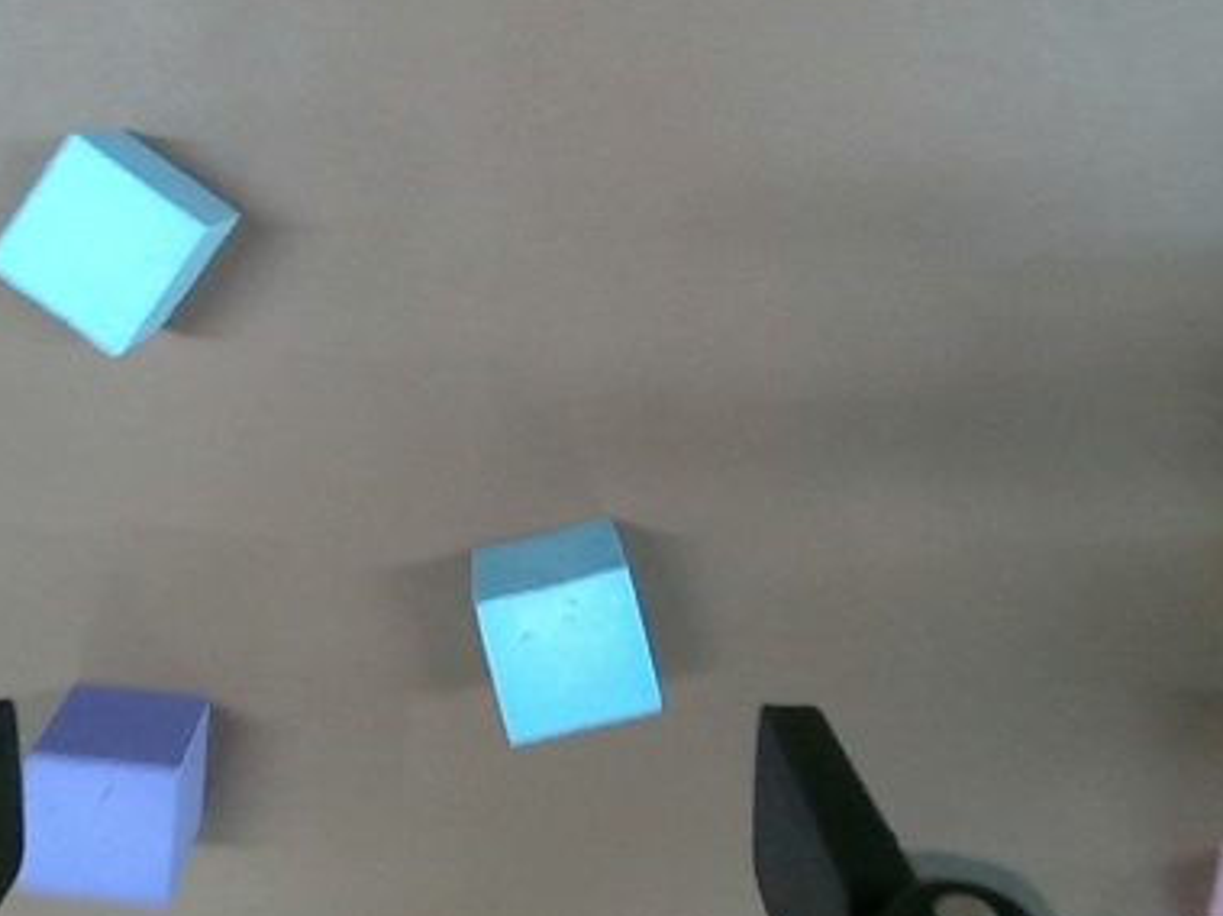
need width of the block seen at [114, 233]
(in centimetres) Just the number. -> 6.5
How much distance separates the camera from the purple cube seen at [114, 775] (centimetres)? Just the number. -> 48.7
